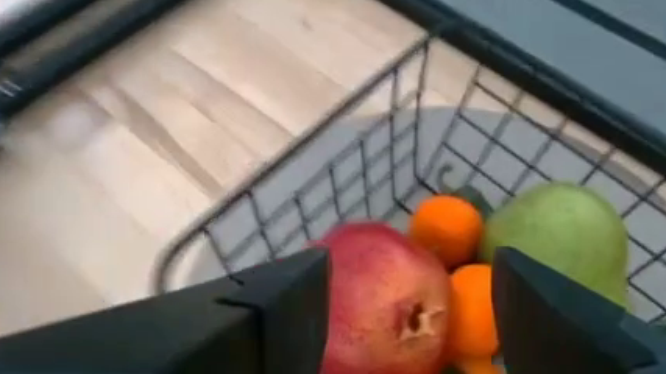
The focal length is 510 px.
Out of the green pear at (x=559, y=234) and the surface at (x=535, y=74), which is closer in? That would be the green pear at (x=559, y=234).
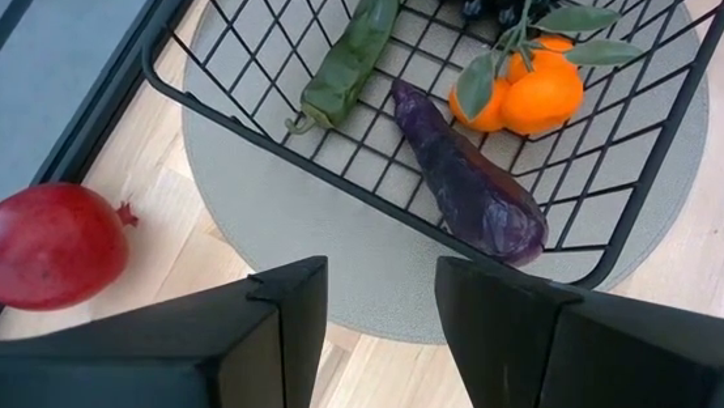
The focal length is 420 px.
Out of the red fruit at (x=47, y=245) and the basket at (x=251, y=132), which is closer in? That would be the basket.
